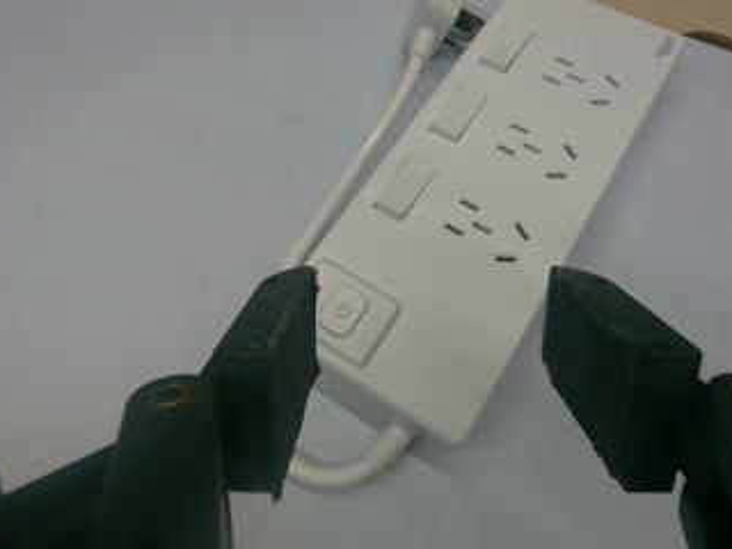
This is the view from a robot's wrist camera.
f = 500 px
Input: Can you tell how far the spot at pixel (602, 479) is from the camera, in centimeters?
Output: 17.9 centimeters
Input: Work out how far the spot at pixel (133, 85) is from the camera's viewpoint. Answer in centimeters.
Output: 26.7 centimeters
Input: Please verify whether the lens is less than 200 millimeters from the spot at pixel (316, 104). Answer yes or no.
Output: no
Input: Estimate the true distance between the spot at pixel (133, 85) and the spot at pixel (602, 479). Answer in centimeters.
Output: 28.8 centimeters
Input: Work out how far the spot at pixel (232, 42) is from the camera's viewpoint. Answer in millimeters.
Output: 274 millimeters
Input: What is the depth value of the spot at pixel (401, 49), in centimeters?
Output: 26.3 centimeters
